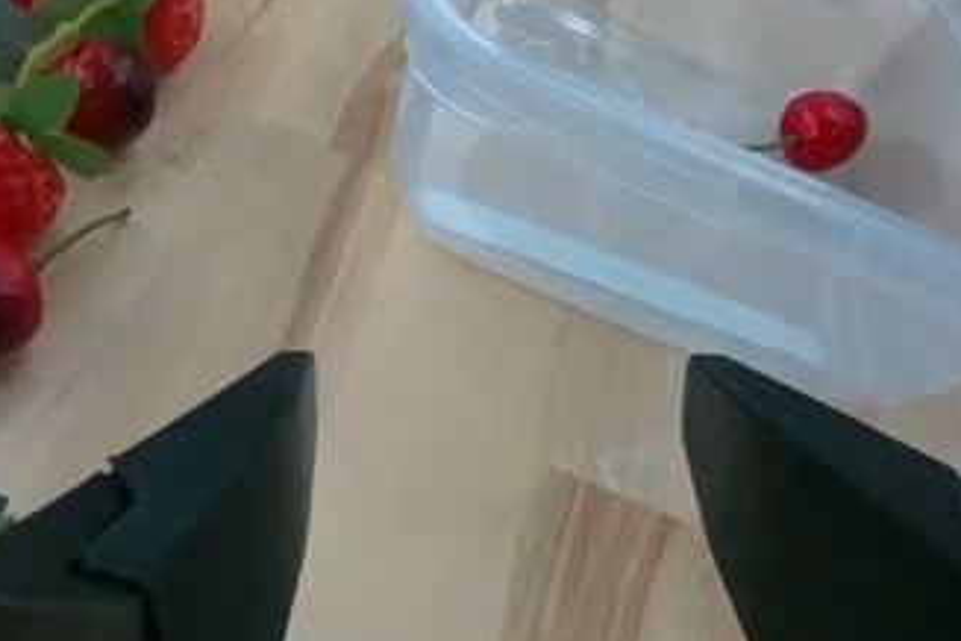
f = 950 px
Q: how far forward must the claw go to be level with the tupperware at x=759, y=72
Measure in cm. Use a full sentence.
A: Only counting the approach direction, the tupperware at x=759, y=72 is forward of the fingertip plane by 24.8 centimetres.
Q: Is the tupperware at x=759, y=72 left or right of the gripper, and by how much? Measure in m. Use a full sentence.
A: The left-right offset of the tupperware at x=759, y=72 with respect to the end effector is 0.114 metres to the right.
